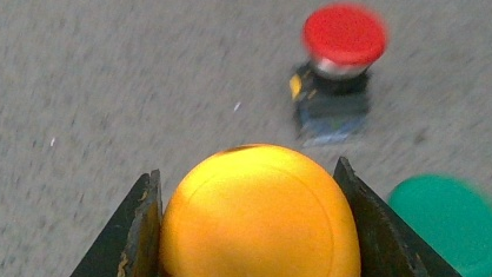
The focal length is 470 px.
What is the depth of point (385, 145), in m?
0.260
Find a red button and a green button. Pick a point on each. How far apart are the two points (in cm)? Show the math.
Red button: at (344, 33), depth: about 21.5 cm
Green button: at (449, 213), depth: about 15.7 cm
Offset across the image: about 6.9 cm
Depth offset = 21.5 - 15.7 = 5.8 cm
Total distance = sqrt(offset across the image^2 + depth offset^2) = sqrt(6.9^2 + 5.8^2) = 9.0 cm
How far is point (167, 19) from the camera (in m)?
0.346
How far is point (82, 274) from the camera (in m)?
0.069
